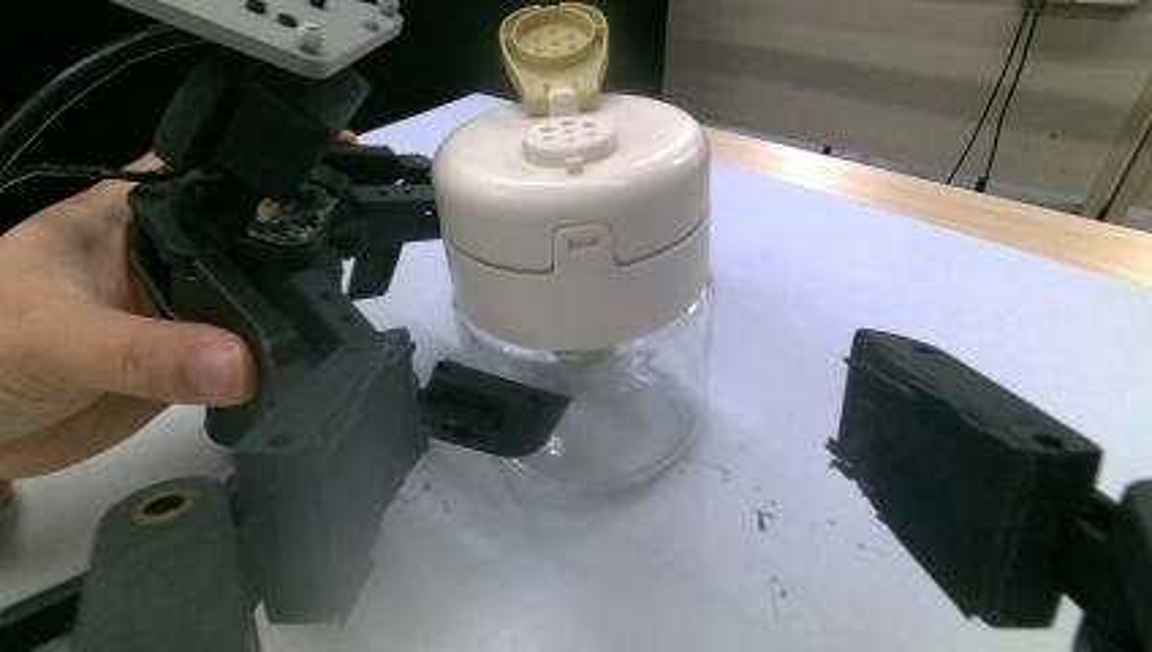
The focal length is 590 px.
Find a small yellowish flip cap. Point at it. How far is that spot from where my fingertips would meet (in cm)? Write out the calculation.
Where the fingertips would meet: at (621, 371), depth ≈ 11.2 cm
Small yellowish flip cap: at (550, 47), depth ≈ 17.1 cm
Forward = object depth - fingertip depth = 17.1 - 11.2 = 5.9 cm
Right of the fingertips ≈ -1.6 cm
Down from the fingertips ≈ -9.0 cm
Distance = √(forward² + right² + down²) = √(5.9² + (-1.6)² + (-9.0)²) = 10.9 cm
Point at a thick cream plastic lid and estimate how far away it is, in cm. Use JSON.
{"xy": [577, 215], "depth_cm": 13.9}
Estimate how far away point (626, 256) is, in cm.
14.6
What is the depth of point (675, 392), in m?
0.183
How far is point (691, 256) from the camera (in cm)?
15.9
